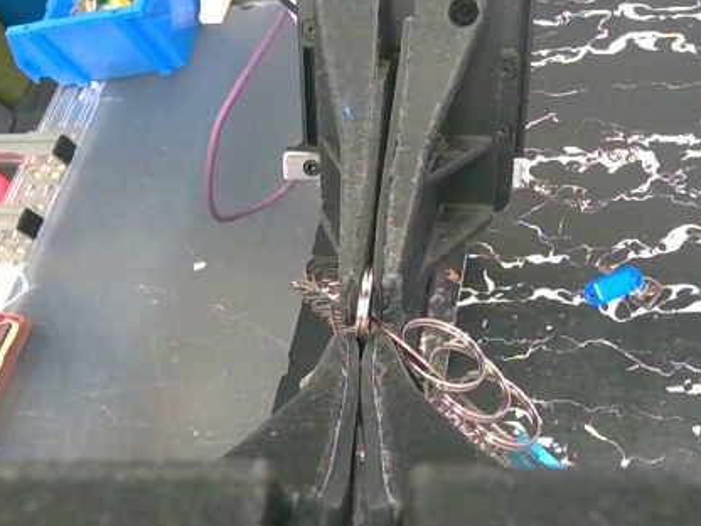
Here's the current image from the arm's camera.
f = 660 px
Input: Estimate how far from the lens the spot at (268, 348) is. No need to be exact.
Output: About 63 cm from the camera.
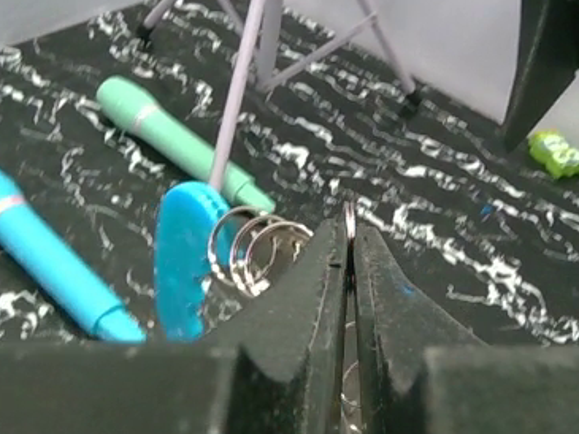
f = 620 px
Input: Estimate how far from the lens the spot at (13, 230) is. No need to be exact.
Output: About 53 cm from the camera.
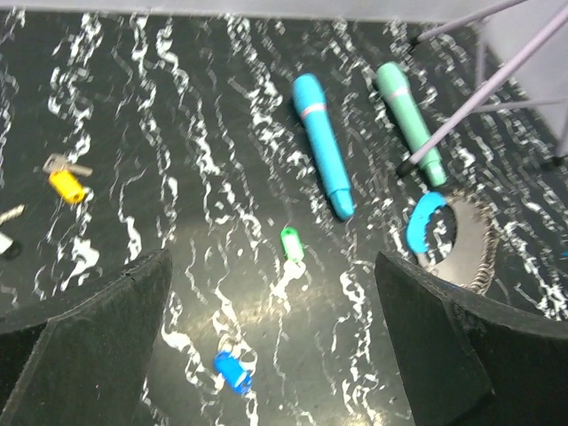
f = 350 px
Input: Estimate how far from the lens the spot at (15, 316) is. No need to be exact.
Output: About 8 cm from the camera.
